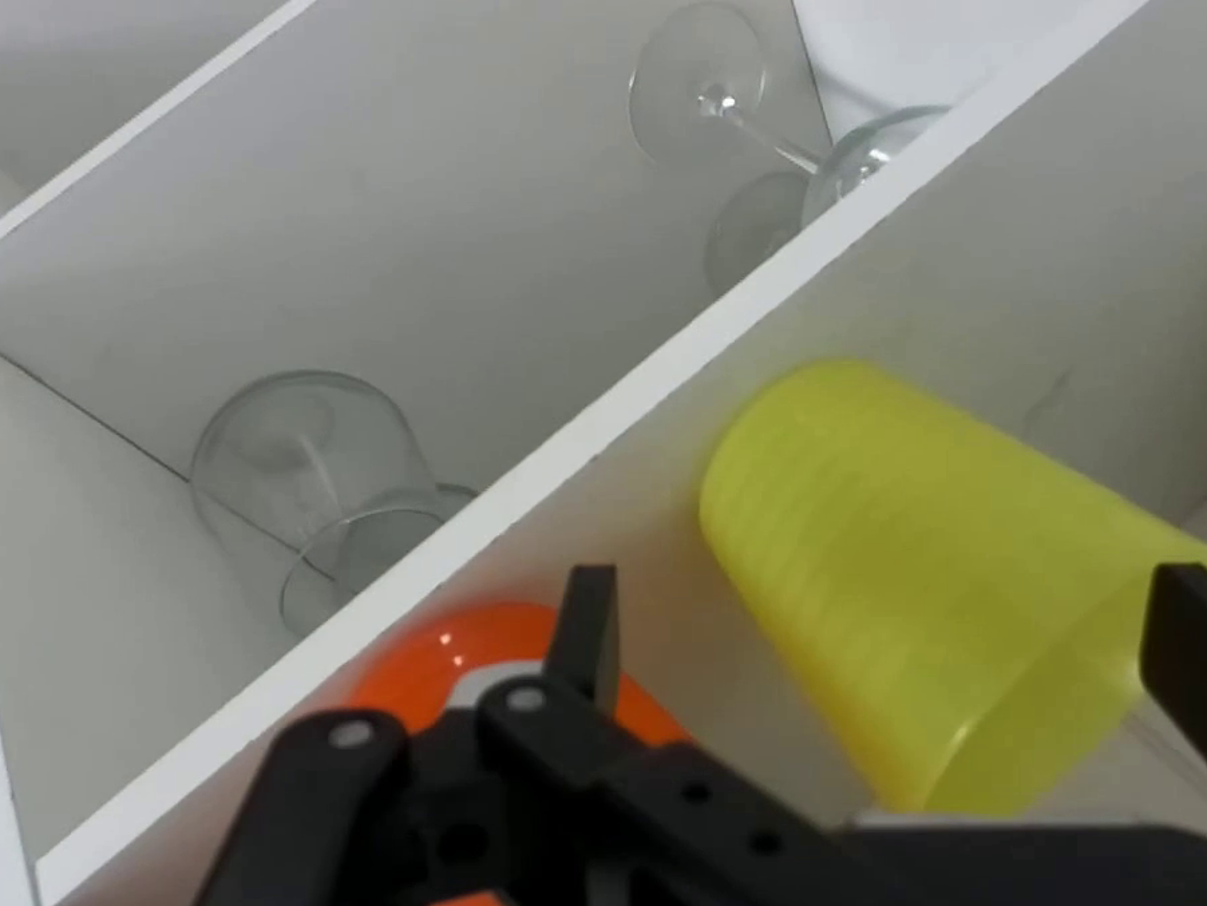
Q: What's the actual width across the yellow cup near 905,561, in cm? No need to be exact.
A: 7
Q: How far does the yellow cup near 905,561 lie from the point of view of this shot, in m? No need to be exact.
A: 0.17
